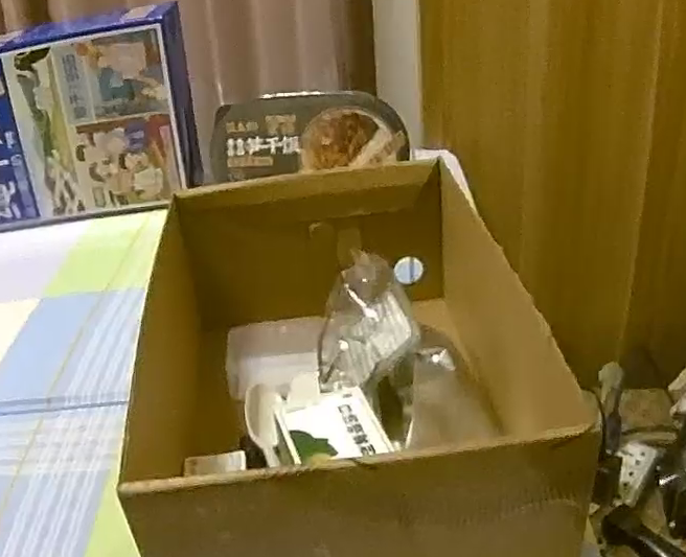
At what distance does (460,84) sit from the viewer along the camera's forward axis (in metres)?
0.930

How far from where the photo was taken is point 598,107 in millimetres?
944

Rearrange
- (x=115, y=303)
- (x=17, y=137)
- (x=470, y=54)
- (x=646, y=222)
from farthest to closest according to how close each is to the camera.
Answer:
(x=646, y=222) > (x=470, y=54) > (x=17, y=137) > (x=115, y=303)

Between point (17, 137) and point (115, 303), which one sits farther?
point (17, 137)

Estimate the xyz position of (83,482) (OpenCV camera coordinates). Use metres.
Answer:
(-0.181, 0.136, 0.509)

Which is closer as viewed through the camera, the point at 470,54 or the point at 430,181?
the point at 430,181

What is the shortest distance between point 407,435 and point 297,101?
0.455m

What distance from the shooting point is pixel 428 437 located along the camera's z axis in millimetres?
444

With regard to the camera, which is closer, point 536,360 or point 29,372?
point 536,360

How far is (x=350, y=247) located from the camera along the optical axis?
629mm

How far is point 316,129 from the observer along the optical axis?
803 millimetres

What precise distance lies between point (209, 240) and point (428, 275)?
181 mm

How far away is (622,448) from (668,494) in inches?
3.23

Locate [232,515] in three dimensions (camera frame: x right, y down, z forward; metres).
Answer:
(-0.048, 0.100, 0.322)

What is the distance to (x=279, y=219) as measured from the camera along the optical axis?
61.3 centimetres

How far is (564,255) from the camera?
1048 mm

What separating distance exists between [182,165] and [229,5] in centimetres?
93.8

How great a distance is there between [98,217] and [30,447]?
1.296 ft

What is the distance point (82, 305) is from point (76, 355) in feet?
0.278

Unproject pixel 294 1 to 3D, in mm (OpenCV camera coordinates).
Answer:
(-107, -606, 1631)

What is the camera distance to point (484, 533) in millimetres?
343

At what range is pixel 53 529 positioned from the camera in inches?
18.55

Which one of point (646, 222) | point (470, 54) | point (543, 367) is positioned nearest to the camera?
point (543, 367)
